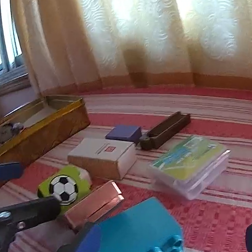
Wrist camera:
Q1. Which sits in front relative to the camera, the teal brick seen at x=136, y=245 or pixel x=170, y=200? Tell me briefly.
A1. The teal brick seen at x=136, y=245.

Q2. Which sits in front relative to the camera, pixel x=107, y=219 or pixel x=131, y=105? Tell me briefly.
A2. Pixel x=107, y=219.

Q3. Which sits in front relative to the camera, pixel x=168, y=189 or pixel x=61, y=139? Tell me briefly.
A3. Pixel x=168, y=189.

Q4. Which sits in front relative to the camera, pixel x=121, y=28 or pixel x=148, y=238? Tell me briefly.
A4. Pixel x=148, y=238.

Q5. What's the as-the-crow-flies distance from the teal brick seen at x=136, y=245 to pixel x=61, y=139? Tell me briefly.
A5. They're about 26.8 centimeters apart.

